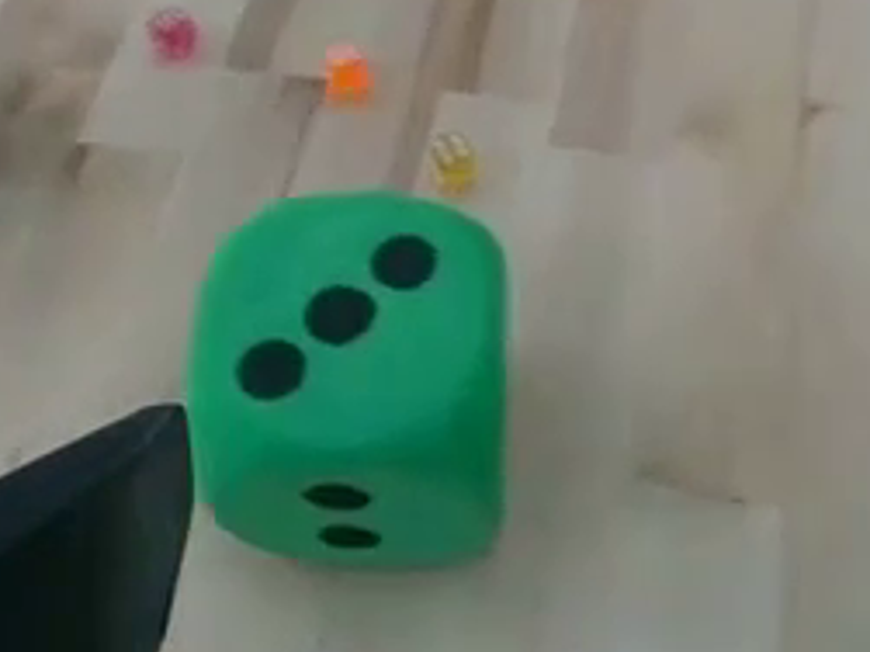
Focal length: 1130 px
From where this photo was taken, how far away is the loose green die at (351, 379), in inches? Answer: 10.5
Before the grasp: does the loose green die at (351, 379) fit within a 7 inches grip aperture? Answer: yes
